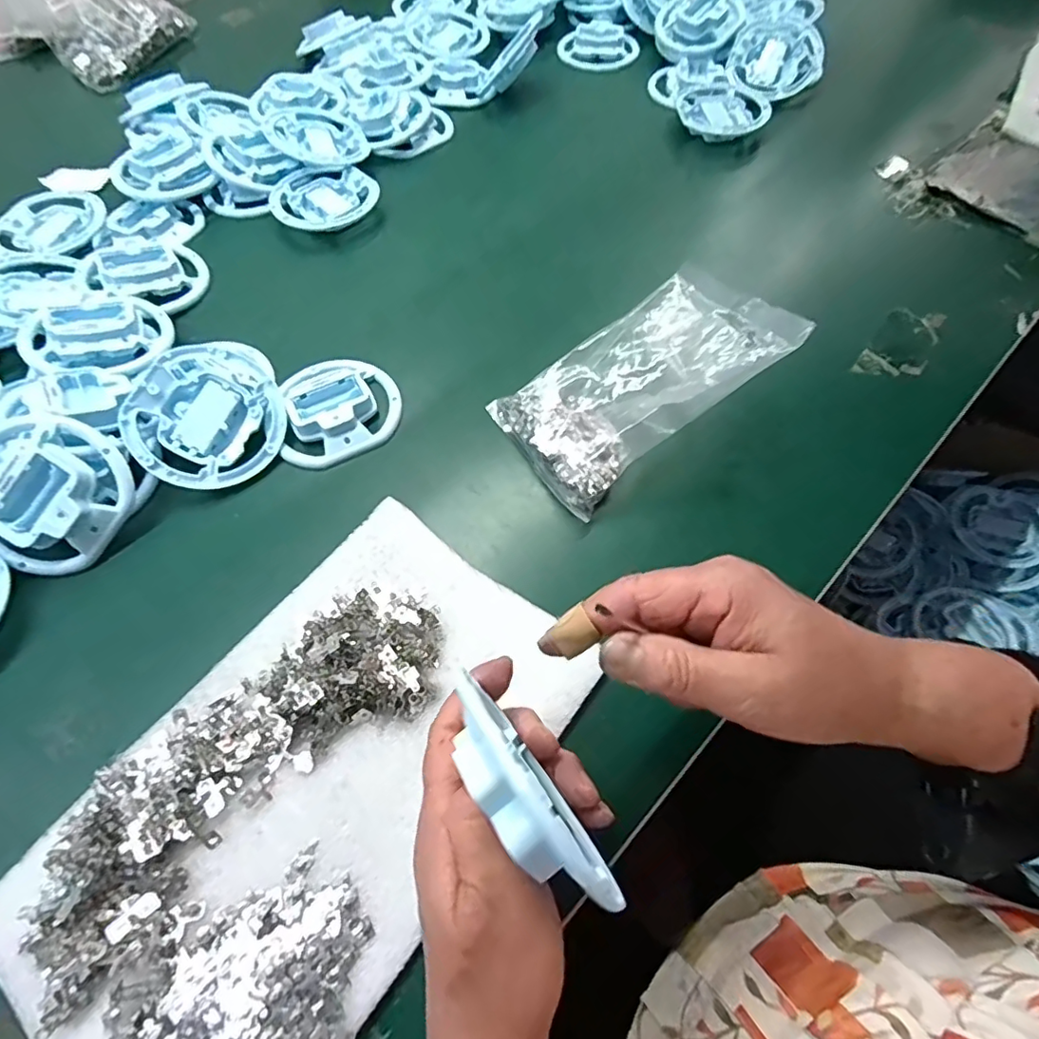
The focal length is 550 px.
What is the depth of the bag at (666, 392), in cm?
40.0
